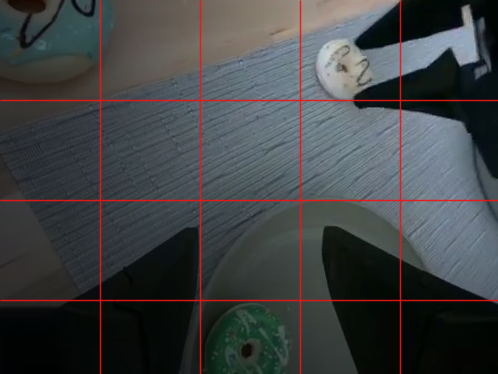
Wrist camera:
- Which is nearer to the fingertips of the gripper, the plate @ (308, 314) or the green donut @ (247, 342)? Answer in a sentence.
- It would be the green donut.
